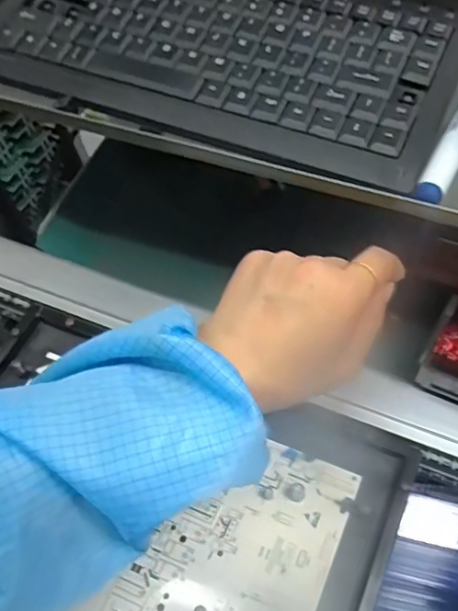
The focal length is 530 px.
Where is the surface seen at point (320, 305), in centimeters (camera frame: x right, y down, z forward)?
(4.6, 0.0, 26.2)

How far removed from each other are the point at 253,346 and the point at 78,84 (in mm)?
209

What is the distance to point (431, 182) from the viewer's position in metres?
0.28

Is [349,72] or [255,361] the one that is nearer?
[255,361]

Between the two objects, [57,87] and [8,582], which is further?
[57,87]

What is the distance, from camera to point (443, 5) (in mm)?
350

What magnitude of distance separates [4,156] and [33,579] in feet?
2.22

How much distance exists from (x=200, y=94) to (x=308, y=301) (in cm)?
15.4

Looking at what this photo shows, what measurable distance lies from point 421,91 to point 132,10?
0.20 metres

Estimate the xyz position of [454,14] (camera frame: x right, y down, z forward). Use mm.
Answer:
(142, -180, 345)

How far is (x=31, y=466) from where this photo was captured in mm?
237

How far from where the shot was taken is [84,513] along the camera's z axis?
256 mm

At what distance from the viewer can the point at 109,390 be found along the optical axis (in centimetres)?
25.2

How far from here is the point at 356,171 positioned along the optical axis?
0.30 metres

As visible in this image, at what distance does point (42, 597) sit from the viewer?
0.846 feet

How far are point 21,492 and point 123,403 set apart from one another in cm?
5.9

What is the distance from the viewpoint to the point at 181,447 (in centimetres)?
22.7

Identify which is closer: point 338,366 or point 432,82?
point 338,366

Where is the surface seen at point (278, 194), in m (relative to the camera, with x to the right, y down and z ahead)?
(0.046, -0.101, 0.503)

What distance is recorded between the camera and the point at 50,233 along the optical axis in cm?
50.0

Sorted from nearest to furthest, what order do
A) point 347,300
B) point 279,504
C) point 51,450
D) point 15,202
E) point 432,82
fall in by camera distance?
point 51,450 < point 347,300 < point 432,82 < point 279,504 < point 15,202

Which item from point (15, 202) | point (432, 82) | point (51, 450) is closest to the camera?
point (51, 450)

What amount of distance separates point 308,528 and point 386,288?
17.2 cm
